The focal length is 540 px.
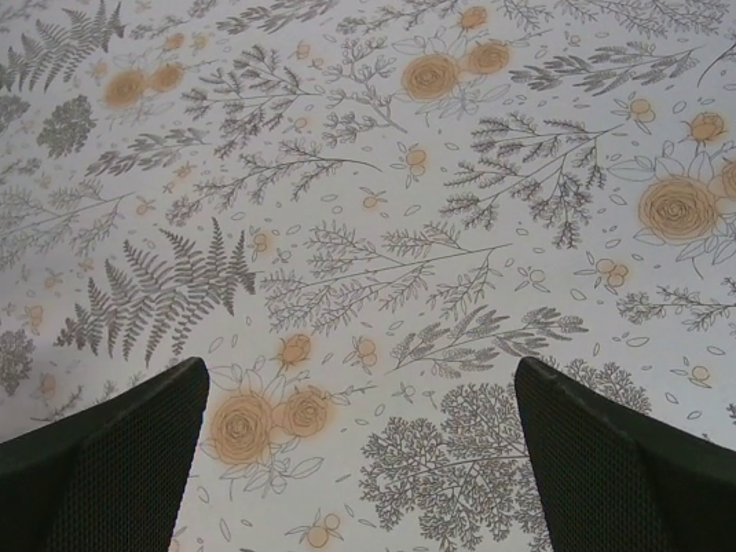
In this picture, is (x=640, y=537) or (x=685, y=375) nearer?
(x=640, y=537)

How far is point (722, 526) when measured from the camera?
2.42 inches

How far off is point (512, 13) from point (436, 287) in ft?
0.683

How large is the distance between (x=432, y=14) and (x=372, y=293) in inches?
8.61

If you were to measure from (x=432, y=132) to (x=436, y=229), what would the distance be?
0.234 feet

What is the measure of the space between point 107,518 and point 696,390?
271mm

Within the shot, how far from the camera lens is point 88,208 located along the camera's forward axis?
418 mm

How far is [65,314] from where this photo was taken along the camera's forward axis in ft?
1.263

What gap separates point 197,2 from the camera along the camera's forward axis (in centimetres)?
47.8

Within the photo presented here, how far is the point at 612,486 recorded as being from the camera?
0.291ft

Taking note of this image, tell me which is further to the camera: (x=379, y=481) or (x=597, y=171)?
(x=597, y=171)

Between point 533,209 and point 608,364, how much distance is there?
9.9 centimetres

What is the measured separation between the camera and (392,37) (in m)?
0.402

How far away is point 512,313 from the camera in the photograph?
0.993 feet

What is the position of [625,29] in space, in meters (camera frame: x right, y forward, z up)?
(0.166, 0.354, 0.159)

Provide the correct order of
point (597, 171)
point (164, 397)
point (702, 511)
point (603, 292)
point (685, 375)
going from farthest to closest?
point (597, 171), point (603, 292), point (685, 375), point (164, 397), point (702, 511)

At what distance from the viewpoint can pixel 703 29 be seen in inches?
13.34

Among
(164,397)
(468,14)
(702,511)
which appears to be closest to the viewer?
(702,511)

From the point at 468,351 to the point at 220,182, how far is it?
0.711 ft

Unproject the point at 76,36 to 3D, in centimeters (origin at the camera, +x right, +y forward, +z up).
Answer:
(-27.1, 50.6, 22.2)

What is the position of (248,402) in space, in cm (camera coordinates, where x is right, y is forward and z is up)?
(-7.2, 32.3, -7.6)

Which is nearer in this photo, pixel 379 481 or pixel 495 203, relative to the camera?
pixel 379 481

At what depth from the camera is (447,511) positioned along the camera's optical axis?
0.892 feet
